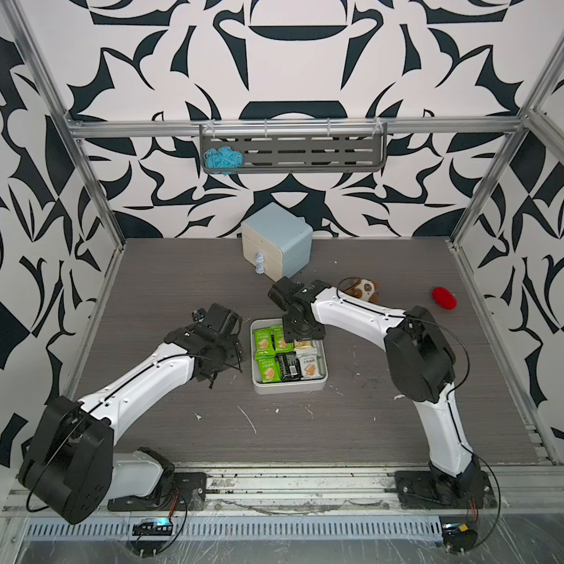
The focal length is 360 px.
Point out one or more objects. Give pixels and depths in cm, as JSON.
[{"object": "white storage box", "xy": [260, 387], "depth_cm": 85.7}, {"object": "white cookie packet", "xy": [307, 358], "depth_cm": 91.5}, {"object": "small white bottle", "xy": [260, 257], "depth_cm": 106.2}, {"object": "red oval object", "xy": [446, 298], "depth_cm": 107.2}, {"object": "brown white plush toy", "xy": [365, 289], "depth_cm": 105.0}, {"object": "black cookie packet", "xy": [288, 364], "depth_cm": 90.4}]
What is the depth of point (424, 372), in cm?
55.0
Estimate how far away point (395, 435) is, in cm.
83.6
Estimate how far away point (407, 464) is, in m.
0.79
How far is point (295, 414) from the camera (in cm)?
86.1
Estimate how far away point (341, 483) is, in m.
0.77
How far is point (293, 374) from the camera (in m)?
0.89
